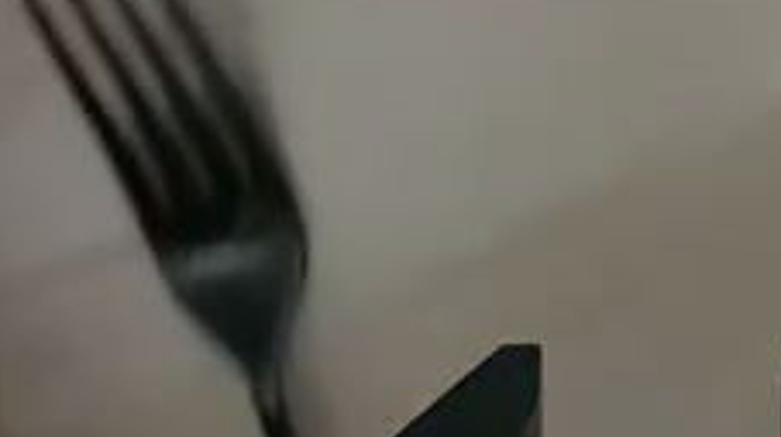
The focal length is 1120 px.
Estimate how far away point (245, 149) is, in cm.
16.0
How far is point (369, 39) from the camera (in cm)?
15.6
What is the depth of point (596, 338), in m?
0.161
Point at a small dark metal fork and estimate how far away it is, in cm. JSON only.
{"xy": [180, 139], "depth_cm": 15.9}
